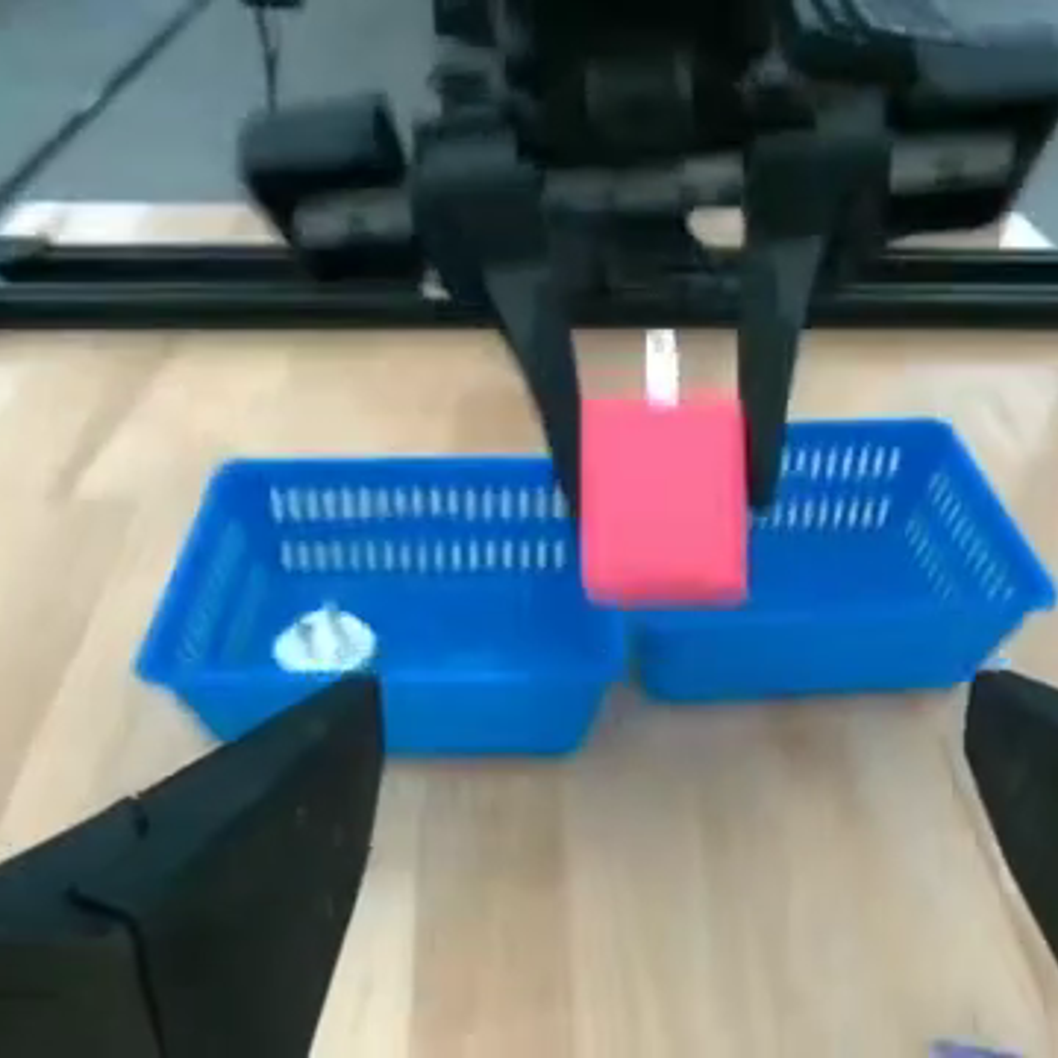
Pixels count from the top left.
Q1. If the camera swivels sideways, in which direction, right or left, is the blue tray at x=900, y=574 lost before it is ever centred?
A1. left

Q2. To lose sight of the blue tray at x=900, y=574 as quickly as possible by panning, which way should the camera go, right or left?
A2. left

